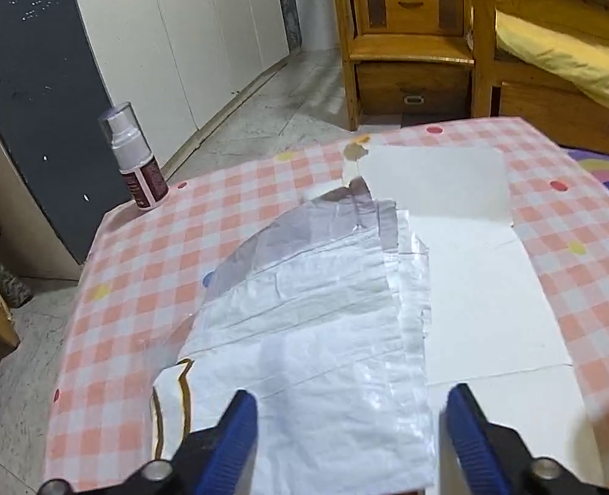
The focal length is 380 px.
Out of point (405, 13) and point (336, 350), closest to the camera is point (336, 350).
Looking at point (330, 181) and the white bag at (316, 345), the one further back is point (330, 181).
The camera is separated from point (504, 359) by 12.6 cm.
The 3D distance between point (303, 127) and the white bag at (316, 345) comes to 139.4 cm.
